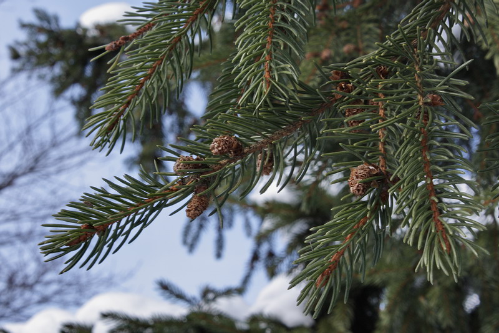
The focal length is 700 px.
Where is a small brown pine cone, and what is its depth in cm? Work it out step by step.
Location: (226, 145)
Opposite edges: (209, 145), (242, 147)
Apparent span = sqrt((242 - 209)^2 + (147 - 145)^2) = 33 px
Real span ≈ 2.2 cm
Distance = focal length * real span / apparent span = 700 * 2.2 / 33 = 46.7 cm
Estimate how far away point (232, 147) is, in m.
0.480
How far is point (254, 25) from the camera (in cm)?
51.8
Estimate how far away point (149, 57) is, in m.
0.553
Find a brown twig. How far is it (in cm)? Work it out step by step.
Location: (215, 168)
Opposite edges: (67, 245), (335, 101)
Apparent span = sqrt((335 - 67)^2 + (245 - 101)^2) = 304 px
Real span ≈ 21.9 cm
Distance = focal length * real span / apparent span = 700 * 21.9 / 304 = 50.4 cm
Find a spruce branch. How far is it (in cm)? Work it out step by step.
Location: (145, 199)
Opposite edges: (42, 252), (334, 102)
Apparent span = sqrt((334 - 42)^2 + (252 - 102)^2) = 328 px
Real span ≈ 22.4 cm
Distance = focal length * real span / apparent span = 700 * 22.4 / 328 = 47.8 cm
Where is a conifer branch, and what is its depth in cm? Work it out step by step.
Location: (426, 162)
Opposite edges: (413, 53), (443, 250)
Apparent span = sqrt((443 - 413)^2 + (250 - 53)^2) = 199 px
Real span ≈ 12.8 cm
Distance = focal length * real span / apparent span = 700 * 12.8 / 199 = 45.0 cm
